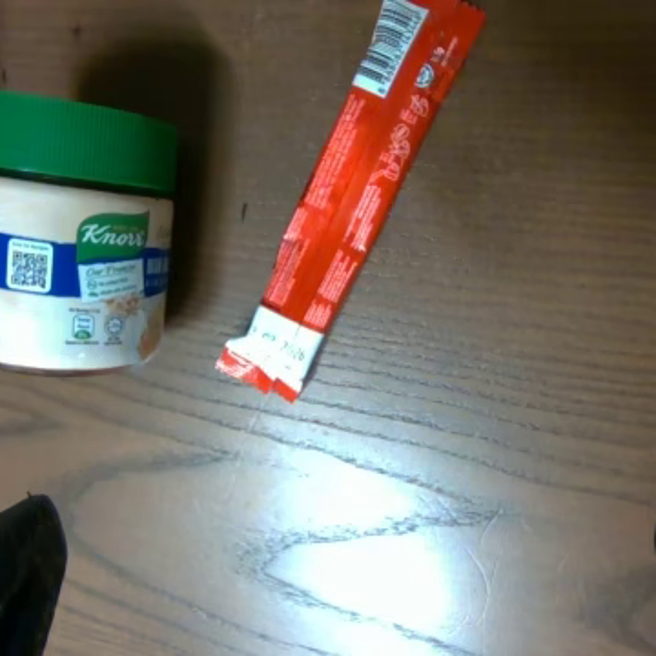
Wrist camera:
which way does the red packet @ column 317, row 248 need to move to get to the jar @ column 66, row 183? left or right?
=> left
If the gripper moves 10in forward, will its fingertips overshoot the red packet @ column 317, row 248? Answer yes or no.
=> Yes.
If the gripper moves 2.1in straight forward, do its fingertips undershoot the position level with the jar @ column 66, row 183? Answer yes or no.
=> Yes.
